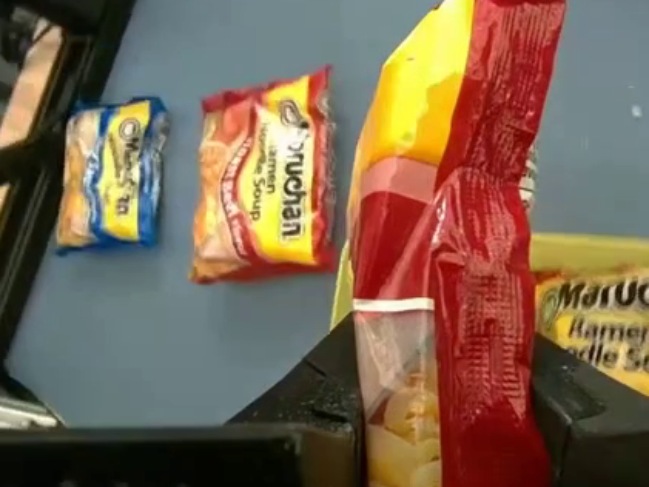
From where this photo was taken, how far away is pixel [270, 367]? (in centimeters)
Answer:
Roughly 34.2 cm.
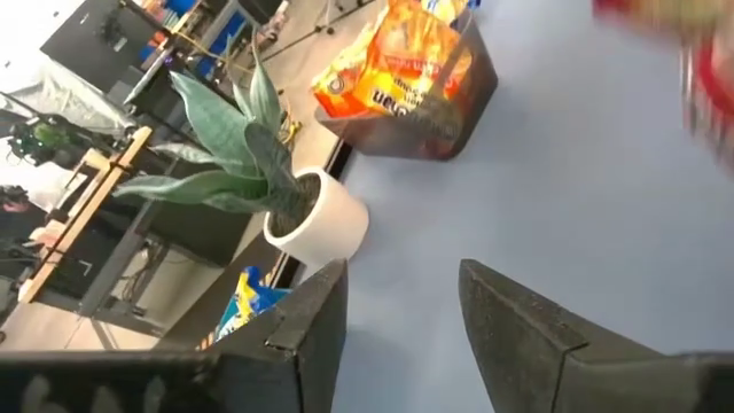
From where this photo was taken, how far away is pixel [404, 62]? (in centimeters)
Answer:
Roughly 34.8 cm.
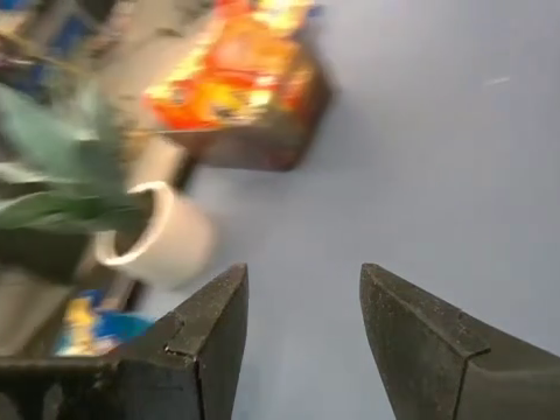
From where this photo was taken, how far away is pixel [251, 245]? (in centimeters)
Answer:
Roughly 38.0 cm.
